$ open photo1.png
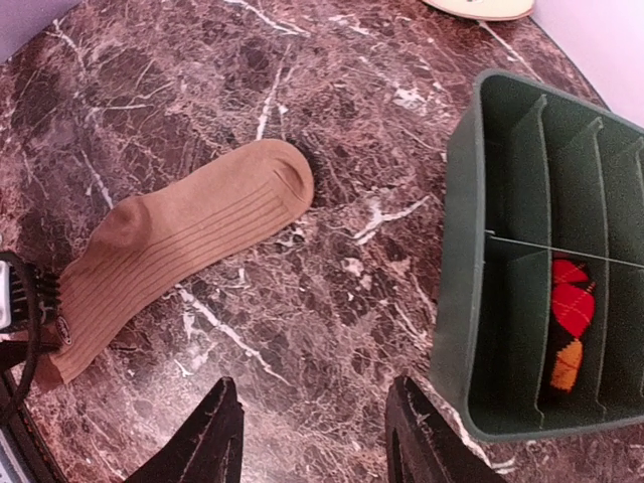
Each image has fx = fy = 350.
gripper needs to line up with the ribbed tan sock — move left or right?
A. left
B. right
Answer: A.
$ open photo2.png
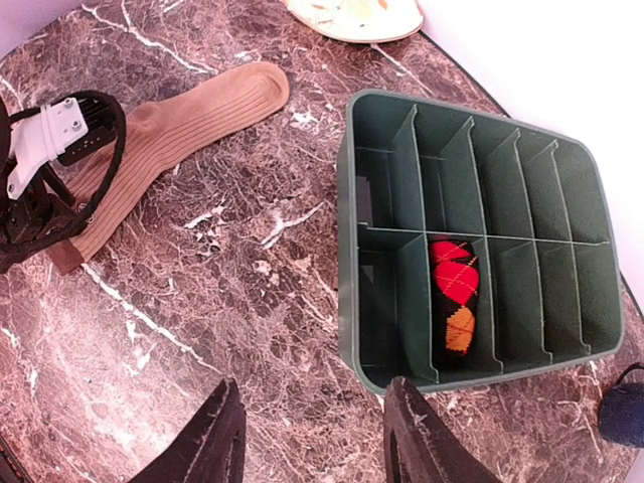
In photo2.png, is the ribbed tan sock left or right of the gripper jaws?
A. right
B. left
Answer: B.
